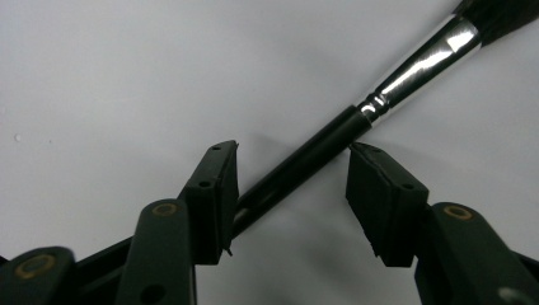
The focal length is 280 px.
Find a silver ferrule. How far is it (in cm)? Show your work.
Position in the image: (454, 42)
Opposite edges: (360, 110), (473, 26)
Size in pixels = sqrt((473 - 360)^2 + (110 - 26)^2) = 141 px
Physical size ≈ 4.6 cm
Depth = focal length * physical size / size in pixels = 280 * 4.6 / 141 = 9.1 cm
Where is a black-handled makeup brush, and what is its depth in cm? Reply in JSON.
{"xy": [482, 20], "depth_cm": 9.2}
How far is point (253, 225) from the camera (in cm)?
12.4
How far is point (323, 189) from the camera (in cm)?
11.9
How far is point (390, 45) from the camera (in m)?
0.11
